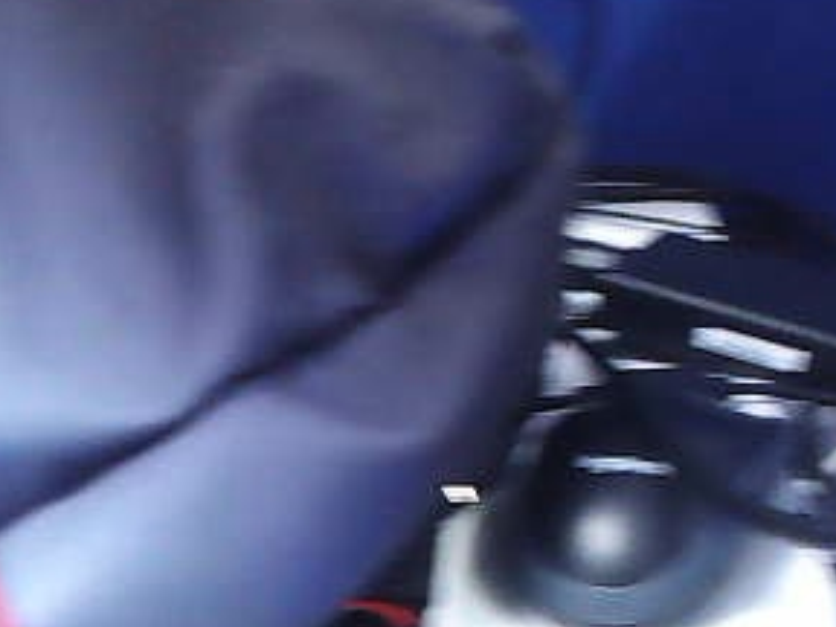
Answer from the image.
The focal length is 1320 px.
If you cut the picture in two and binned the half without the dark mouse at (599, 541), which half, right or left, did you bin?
left
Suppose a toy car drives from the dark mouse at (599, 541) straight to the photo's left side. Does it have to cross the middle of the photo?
yes
